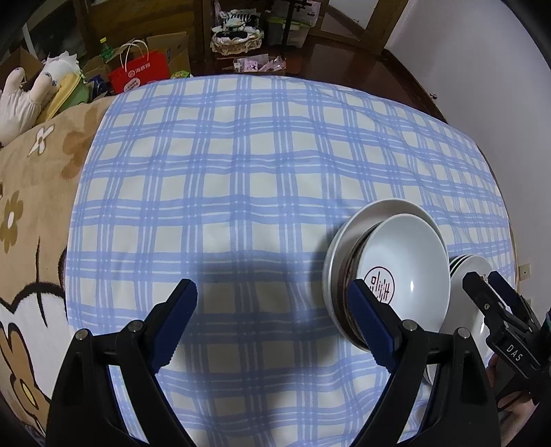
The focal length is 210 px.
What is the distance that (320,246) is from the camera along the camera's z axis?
0.204 m

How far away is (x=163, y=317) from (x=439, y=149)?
1.472ft

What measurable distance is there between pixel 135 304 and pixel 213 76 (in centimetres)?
32.0

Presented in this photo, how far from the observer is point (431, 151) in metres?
0.280

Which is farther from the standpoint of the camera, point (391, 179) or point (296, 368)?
point (391, 179)

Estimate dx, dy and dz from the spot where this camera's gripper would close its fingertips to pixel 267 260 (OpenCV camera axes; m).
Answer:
(-0.005, -0.001, 0.063)

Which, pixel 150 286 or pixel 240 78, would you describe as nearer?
pixel 150 286

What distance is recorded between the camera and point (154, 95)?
9.47 inches

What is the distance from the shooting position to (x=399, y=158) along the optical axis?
0.257m

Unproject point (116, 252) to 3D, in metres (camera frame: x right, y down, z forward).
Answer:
(-0.158, 0.029, 0.171)

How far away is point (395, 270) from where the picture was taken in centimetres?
17.4

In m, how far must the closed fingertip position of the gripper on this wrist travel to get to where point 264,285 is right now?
0.060

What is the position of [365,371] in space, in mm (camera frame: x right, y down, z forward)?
(99, 157, 170)

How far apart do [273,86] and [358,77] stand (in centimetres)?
128.3

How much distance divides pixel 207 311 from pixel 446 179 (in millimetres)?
401

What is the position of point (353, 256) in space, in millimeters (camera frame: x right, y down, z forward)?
(57, 23, 142)

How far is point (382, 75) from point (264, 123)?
66.04 inches

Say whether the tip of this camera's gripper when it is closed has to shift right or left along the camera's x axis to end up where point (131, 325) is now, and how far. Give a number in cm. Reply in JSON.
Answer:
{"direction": "left", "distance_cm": 5.7}

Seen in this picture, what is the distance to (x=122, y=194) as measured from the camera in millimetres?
190

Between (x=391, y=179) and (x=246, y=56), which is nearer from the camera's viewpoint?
(x=391, y=179)

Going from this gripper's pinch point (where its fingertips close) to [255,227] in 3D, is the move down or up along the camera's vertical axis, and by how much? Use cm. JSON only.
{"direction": "up", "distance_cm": 3.1}

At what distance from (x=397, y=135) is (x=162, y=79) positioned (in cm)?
84.9

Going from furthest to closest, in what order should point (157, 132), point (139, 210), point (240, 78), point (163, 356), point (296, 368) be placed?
point (240, 78), point (157, 132), point (139, 210), point (296, 368), point (163, 356)

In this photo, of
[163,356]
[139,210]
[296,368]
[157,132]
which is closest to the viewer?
[163,356]

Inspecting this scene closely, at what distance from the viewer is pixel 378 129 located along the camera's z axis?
10.46 inches

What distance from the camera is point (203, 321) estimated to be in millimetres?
170

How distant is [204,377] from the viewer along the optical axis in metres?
0.149
